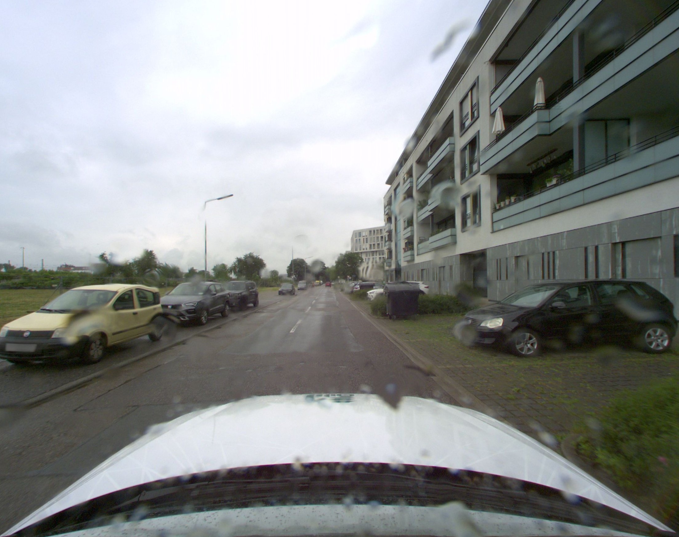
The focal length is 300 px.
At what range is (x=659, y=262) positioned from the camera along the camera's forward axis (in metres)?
9.64

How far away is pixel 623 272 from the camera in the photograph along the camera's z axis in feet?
35.2

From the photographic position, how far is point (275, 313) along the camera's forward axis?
15.9 meters

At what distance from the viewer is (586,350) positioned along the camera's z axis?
22.0 feet

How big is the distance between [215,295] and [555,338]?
10.9m

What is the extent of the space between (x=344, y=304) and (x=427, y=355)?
15976 millimetres

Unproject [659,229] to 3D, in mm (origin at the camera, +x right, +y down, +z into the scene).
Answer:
(9606, -1130, 9531)

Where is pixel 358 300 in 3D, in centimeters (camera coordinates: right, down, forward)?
(157, 276, 2576)

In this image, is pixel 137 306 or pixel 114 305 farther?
pixel 137 306

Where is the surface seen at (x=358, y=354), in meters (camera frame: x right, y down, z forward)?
(0.39, 1.85, 6.45)

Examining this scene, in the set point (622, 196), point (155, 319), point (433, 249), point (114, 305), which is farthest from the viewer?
point (433, 249)

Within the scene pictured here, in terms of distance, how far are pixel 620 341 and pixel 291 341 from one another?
7085mm

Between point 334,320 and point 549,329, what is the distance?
7.84 m

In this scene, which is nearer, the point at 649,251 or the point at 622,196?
the point at 649,251

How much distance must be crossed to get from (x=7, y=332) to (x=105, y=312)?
1505mm

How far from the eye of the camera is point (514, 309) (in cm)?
648

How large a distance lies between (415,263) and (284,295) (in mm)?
16382

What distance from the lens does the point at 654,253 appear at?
32.1 feet

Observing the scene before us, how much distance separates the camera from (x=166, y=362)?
6.16m

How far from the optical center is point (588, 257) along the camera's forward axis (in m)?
11.9

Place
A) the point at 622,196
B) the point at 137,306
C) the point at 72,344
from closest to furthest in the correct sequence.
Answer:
1. the point at 72,344
2. the point at 137,306
3. the point at 622,196

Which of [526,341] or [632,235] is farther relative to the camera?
[632,235]

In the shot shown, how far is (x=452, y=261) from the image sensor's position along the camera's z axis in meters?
24.6
